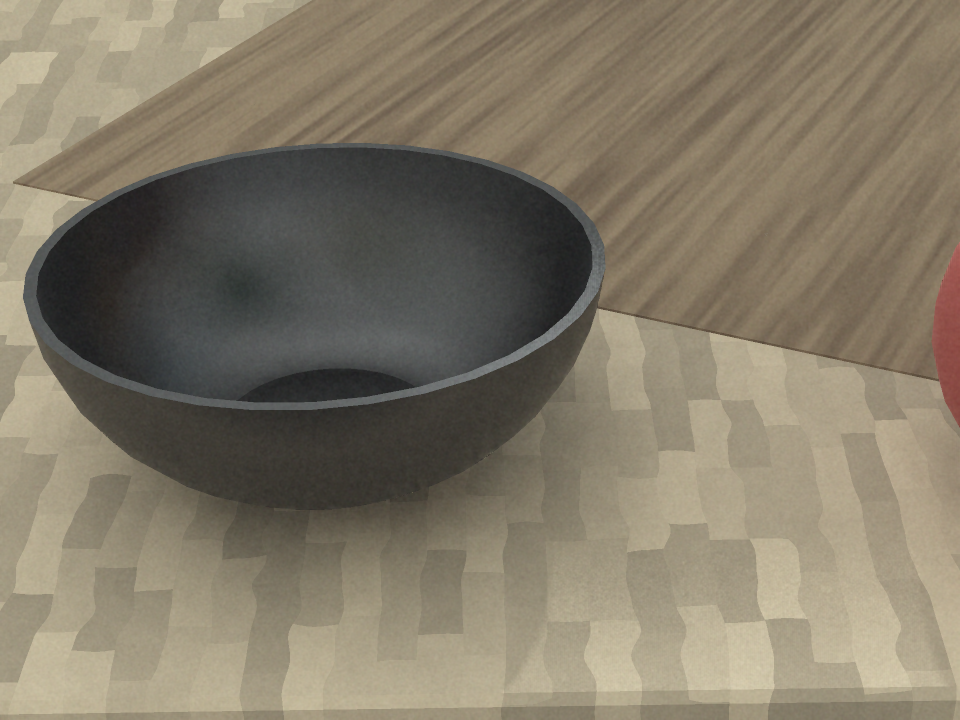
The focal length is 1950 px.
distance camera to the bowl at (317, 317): 513 millimetres
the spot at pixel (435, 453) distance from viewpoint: 417 millimetres
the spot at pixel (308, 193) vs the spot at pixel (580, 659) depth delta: 112 millimetres
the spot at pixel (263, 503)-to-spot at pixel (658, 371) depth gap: 72 millimetres
